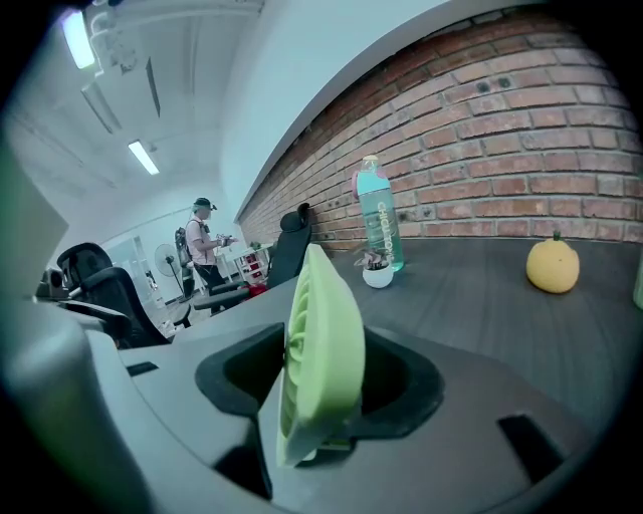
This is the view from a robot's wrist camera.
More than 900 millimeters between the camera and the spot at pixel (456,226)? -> no
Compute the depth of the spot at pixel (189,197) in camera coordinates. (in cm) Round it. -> That's 300 centimeters.
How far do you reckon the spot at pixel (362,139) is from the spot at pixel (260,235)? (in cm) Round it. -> Close to 209 centimeters.
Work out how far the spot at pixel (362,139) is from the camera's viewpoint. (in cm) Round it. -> I'd estimate 55 centimeters.
